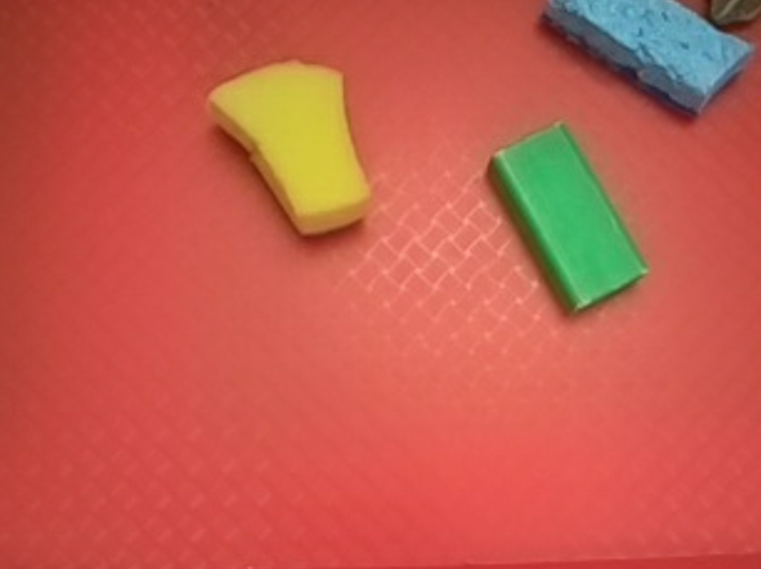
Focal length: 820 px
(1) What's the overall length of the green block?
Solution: 2.5 inches
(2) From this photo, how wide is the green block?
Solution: 1.3 inches
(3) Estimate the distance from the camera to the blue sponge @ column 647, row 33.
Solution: 11.7 inches
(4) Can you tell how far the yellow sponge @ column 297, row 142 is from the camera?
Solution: 11.4 inches
